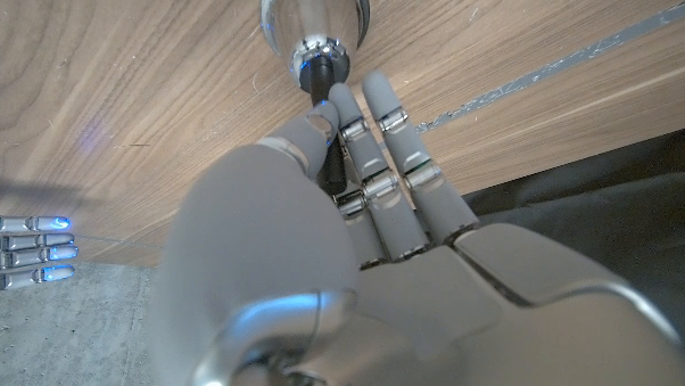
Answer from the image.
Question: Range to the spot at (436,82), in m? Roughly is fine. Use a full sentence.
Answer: The spot at (436,82) has a depth from the camera of 0.25m.

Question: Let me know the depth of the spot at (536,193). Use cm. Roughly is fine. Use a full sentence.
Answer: The depth of the spot at (536,193) is 46cm.

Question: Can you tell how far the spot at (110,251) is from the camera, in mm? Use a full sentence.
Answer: Seen from the camera, the spot at (110,251) lies at a depth of 580mm.

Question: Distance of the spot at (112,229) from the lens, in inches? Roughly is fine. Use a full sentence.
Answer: Looking through the camera, the spot at (112,229) is about 18in away.

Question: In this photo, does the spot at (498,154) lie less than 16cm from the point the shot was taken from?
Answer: no

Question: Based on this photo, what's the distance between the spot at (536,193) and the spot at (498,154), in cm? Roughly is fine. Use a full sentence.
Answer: The estimated distance from the spot at (498,154) to the spot at (536,193) is 14cm.

